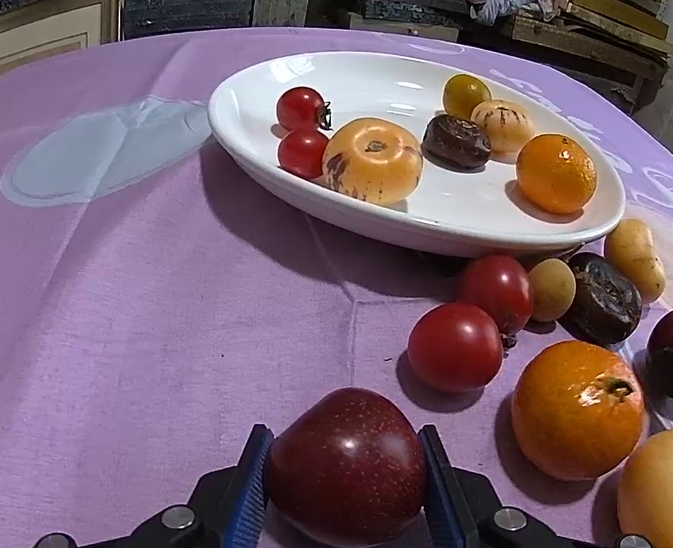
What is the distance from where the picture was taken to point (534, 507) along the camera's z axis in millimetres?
114

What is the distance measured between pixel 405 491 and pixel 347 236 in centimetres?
13.1

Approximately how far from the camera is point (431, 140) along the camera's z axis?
250mm

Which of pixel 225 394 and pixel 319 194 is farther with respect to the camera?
pixel 319 194

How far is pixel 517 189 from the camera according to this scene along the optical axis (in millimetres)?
243

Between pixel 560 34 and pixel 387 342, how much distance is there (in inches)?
55.87

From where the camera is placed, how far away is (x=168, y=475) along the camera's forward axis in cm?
11.3

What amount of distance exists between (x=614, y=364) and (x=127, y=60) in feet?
1.789

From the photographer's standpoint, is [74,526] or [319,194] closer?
[74,526]

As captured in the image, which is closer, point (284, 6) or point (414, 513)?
point (414, 513)

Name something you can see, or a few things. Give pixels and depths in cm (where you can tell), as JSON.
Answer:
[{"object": "dark red plum", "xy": [348, 467], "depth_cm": 8.9}, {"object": "white oval plate", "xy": [485, 228]}]

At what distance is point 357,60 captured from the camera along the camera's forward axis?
32.9 centimetres

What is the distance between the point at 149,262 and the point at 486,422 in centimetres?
15.3

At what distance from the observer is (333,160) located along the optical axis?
0.614 ft

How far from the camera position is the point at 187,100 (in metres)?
0.324

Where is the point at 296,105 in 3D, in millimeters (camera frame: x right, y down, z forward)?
(-24, -100, 242)

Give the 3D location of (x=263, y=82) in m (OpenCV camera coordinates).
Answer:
(-0.051, -0.135, 0.280)

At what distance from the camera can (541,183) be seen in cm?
21.4
